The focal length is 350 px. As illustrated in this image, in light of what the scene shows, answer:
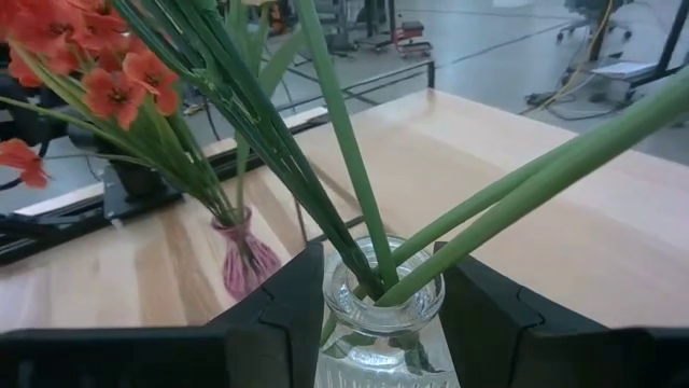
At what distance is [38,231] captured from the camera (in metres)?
0.495

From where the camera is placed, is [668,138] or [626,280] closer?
[626,280]

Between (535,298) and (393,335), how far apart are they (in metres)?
0.038

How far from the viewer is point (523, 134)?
1.001 ft

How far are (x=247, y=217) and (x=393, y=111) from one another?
192 millimetres

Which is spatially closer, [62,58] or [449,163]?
[62,58]

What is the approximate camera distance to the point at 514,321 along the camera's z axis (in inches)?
2.40

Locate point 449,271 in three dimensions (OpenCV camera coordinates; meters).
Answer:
(0.026, 0.019, 0.088)

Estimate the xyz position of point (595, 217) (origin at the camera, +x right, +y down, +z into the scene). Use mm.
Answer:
(152, 13, 211)

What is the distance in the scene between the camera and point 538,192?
68 millimetres

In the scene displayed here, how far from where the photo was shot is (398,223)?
0.752 ft

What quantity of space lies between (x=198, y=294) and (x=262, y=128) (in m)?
0.372

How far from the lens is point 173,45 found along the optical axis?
0.076 meters

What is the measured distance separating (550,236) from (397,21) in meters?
4.818

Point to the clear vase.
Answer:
(383,322)

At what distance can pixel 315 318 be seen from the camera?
0.083 metres

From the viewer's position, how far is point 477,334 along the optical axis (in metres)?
0.074

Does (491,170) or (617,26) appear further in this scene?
(617,26)
